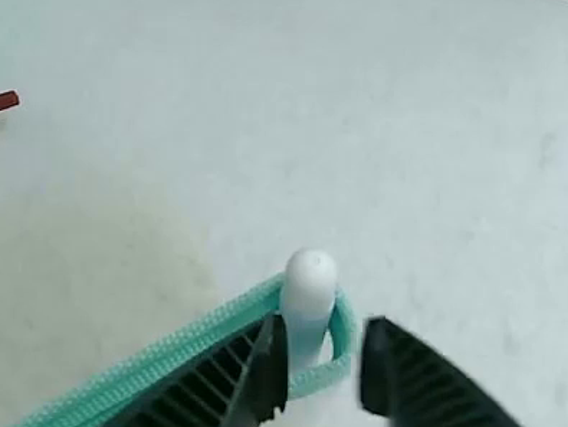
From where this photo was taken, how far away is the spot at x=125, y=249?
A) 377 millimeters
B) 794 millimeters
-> A
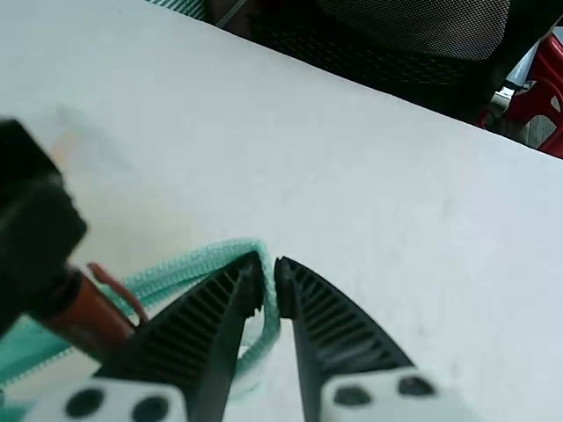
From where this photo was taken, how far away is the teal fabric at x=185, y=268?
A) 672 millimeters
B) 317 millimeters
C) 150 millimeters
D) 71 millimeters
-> C
